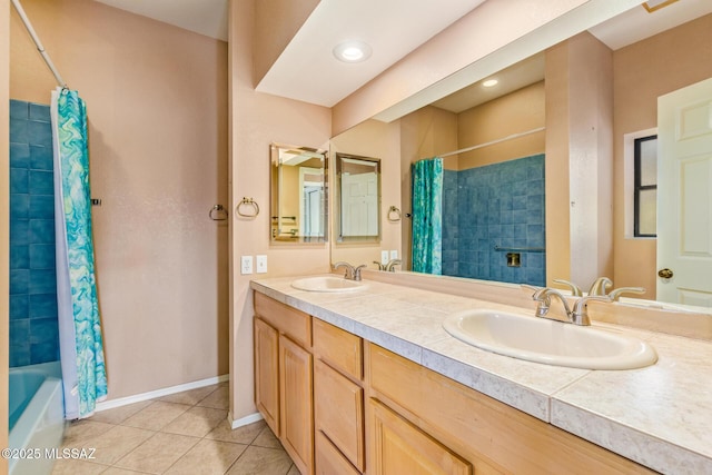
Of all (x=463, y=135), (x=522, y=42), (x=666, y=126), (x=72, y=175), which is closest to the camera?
(x=666, y=126)

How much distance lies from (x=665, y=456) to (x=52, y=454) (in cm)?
246

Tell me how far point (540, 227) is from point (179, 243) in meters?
2.41

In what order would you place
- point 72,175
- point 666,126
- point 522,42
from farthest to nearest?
point 72,175 > point 522,42 > point 666,126

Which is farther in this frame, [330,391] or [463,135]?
[463,135]

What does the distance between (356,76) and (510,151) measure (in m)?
1.07

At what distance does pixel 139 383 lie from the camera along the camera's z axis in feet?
7.55

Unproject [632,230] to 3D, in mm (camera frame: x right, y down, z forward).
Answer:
(863, -21, 987)

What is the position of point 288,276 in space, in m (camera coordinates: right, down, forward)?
(-0.47, 0.27, 2.19)

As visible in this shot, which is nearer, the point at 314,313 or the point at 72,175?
the point at 314,313

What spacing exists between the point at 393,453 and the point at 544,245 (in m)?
0.91

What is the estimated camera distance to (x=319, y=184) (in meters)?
2.35

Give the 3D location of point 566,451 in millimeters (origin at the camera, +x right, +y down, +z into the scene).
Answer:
(370, 375, 555)

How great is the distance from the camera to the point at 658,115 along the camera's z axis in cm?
94

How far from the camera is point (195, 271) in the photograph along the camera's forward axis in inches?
98.6

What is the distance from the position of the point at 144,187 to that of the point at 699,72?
2.89 metres

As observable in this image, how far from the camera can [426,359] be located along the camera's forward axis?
31.9 inches

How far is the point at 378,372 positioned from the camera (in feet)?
3.31

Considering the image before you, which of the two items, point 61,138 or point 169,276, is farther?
point 169,276

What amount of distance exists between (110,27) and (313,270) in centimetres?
222

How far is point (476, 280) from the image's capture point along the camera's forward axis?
1419 millimetres

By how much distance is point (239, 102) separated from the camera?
2031 millimetres

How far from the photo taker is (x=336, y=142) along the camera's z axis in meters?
2.37
